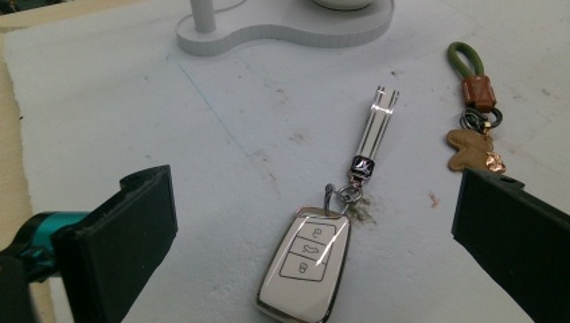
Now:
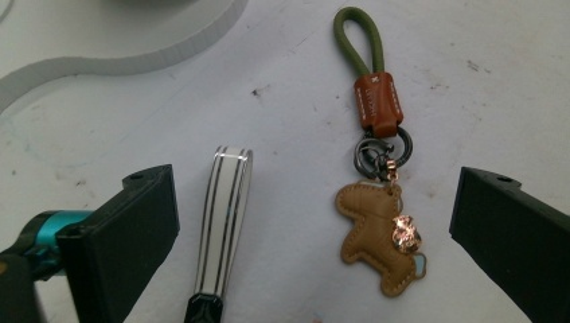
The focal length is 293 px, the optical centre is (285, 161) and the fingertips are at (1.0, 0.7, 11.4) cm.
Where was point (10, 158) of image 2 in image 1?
[237, 69]
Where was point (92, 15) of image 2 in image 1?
[295, 9]
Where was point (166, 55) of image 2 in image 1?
[340, 40]
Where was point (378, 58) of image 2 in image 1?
[479, 70]
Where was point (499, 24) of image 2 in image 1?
[567, 74]
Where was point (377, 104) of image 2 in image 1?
[479, 90]
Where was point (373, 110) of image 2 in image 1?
[476, 93]
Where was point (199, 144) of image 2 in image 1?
[355, 90]
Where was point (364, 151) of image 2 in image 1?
[467, 116]
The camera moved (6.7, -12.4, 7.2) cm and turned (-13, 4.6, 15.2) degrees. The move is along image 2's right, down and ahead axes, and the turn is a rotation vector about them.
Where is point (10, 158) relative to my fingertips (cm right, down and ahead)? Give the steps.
Same point in image 1: (237, 69)
Lens distortion: small
With the camera's turn undone = (237, 69) rotated by (13, -4.6, -15.2) degrees = (172, 9)
Disparity in x = 172 - 10 = 162 px
Pixels from centre = 172 - 285 = -113 px
Depth = (focal length × move right - pixels from centre × move ahead) / disparity = (293 × 6.7 - (-113) × 7.2) / 162 = (1963.1 - (-813.6)) / 162 = 2776.7 / 162 = 17.1 cm
Right of the camera ≈ -16.2 cm
Down from the camera ≈ -0.2 cm
Offset = (right, down, depth) - fingertips = (-16.2, -0.2, 17.1) - (1.0, 0.7, 11.4) = (-17.2, -0.9, 5.7) cm
Is that point where the fingertips would close? no
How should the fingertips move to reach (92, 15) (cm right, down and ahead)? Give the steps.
Same point in image 1: (295, 9)
Lens distortion: small
With the camera's turn undone = (295, 9) rotated by (13, -4.6, -15.2) degrees = (214, -82)
Disparity in x = 214 - 92 = 122 px
Pixels from centre = 214 - 285 = -71 px
Depth = (focal length × move right - pixels from centre × move ahead) / disparity = (293 × 6.7 - (-71) × 7.2) / 122 = (1963.1 - (-511.2)) / 122 = 2474.3 / 122 = 20.3 cm
Right of the camera ≈ -13.6 cm
Down from the camera ≈ -10.3 cm
Offset = (right, down, depth) - fingertips = (-13.6, -10.3, 20.3) - (1.0, 0.7, 11.4) = (-14.6, -11.0, 8.9) cm
Is that point where the fingertips would close? no
